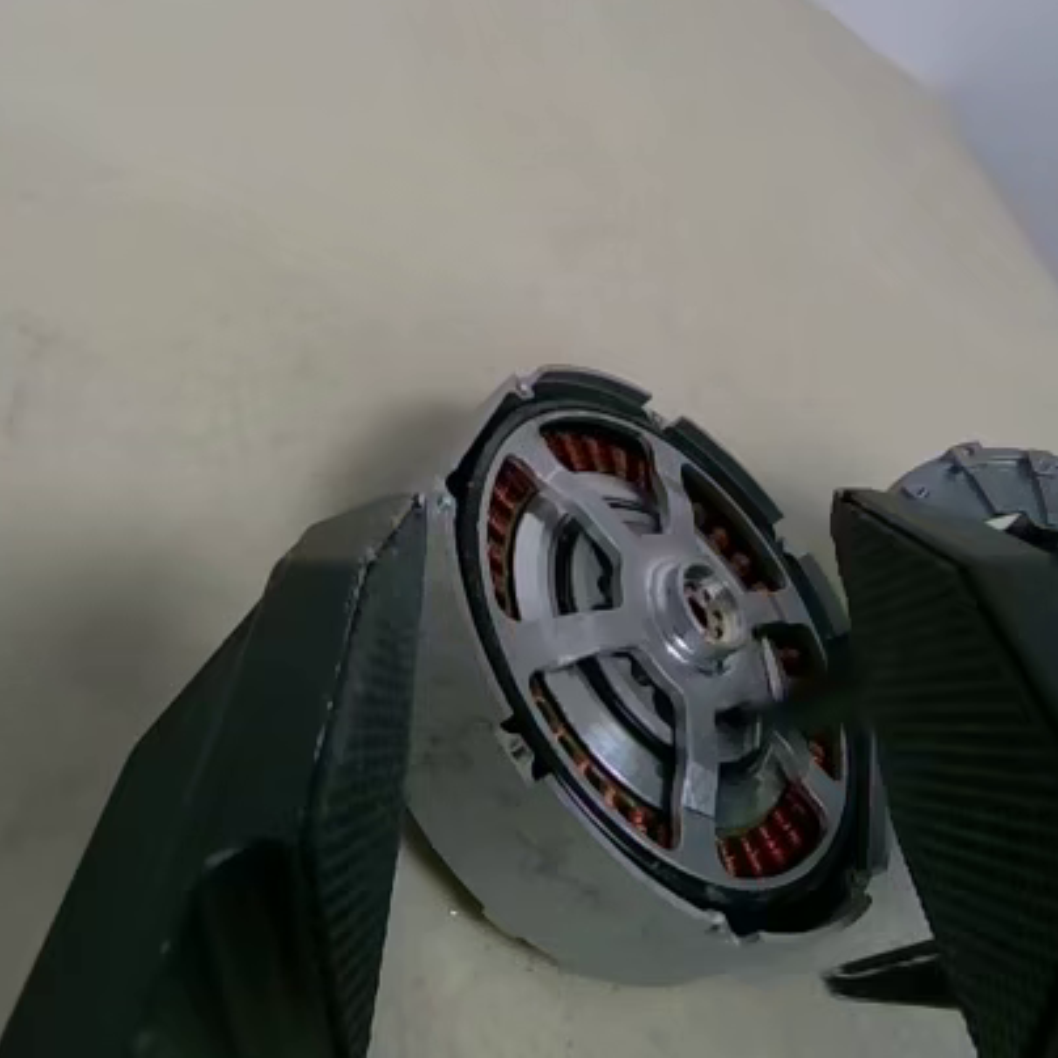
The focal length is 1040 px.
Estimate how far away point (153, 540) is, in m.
0.131
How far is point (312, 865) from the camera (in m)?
0.060
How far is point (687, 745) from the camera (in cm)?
13.2
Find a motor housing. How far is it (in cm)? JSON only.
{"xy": [569, 925], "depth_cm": 12.3}
